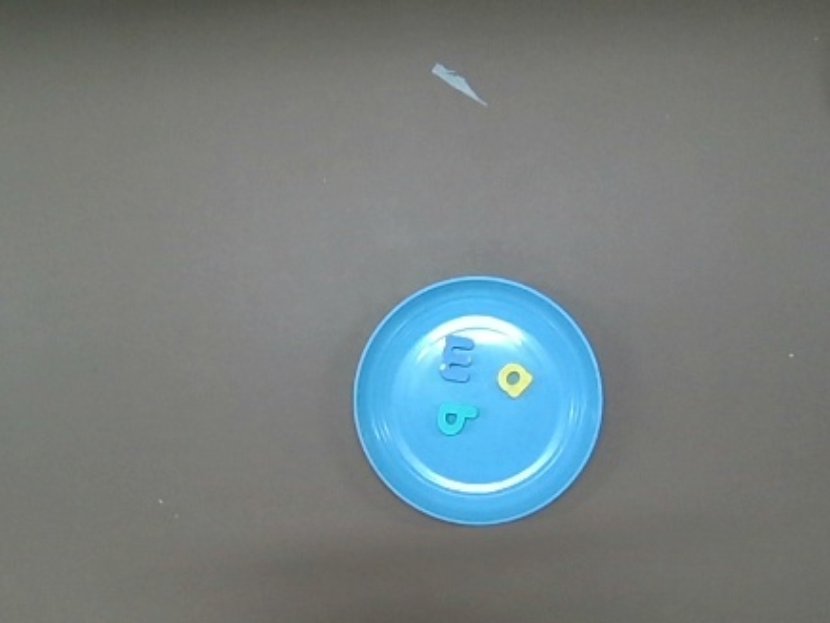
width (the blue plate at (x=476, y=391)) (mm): 197
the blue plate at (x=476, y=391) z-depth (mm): 604
